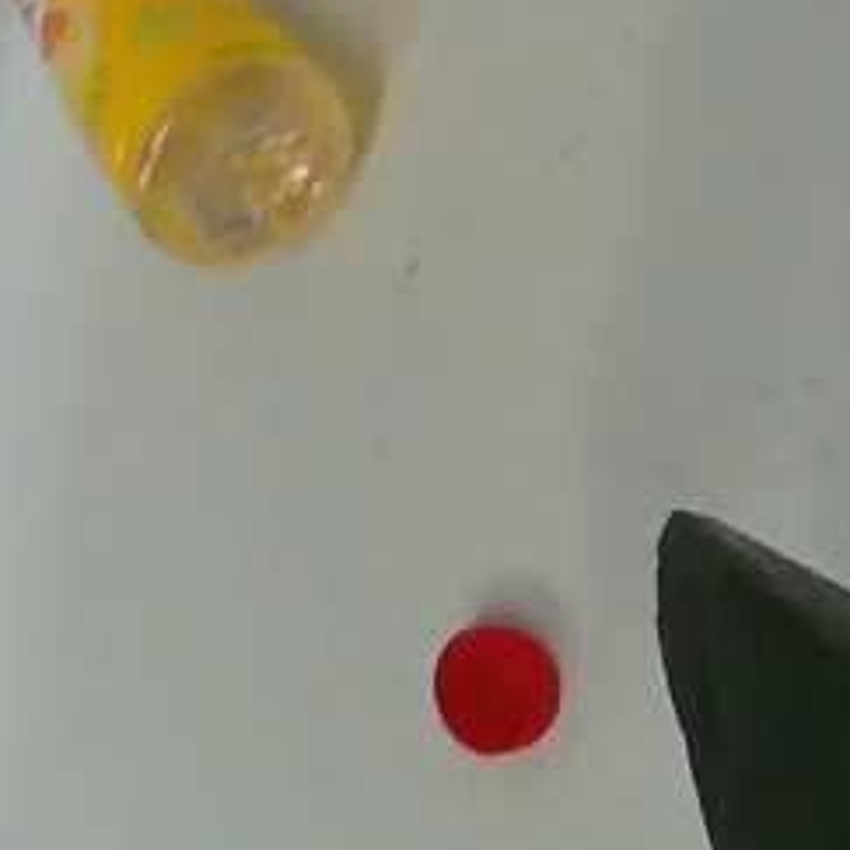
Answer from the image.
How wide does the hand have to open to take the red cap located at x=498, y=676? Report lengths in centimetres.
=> ~3.3 centimetres
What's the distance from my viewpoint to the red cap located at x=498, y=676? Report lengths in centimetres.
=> ~34.6 centimetres
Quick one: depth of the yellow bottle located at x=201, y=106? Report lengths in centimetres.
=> ~36.6 centimetres
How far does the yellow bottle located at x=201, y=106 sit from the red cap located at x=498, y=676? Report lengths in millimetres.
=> ~168 millimetres
